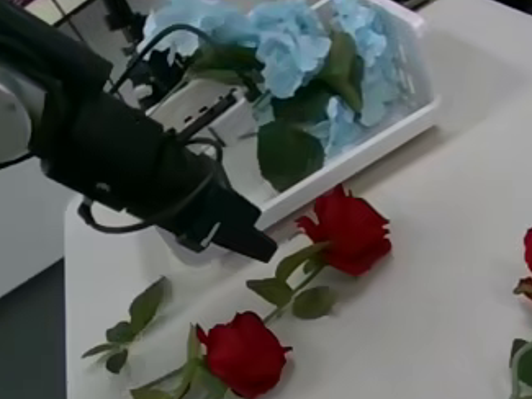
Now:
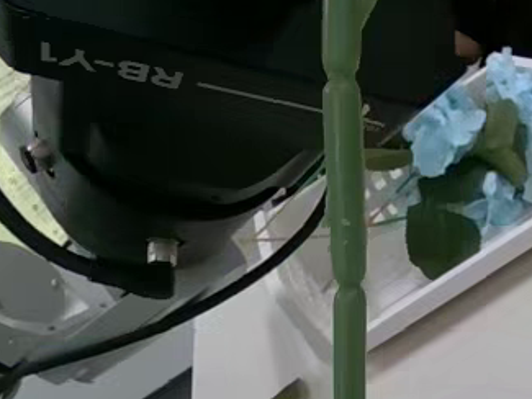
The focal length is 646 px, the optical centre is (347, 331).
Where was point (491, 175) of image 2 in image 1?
[334, 100]
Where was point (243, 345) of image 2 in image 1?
[112, 245]
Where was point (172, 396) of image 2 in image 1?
[42, 289]
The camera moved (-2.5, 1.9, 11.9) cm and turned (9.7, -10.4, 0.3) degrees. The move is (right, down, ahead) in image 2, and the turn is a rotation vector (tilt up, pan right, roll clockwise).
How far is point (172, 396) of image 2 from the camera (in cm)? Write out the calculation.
Same point in image 1: (42, 289)
Lens distortion: small
Corrected for the turn = (42, 289) rotated by (-9.7, 10.4, -0.3) degrees = (175, 399)
Parallax in x = 175 − 172 = 3 px, too small to triangulate
Estimated depth ≈ 267.7 cm
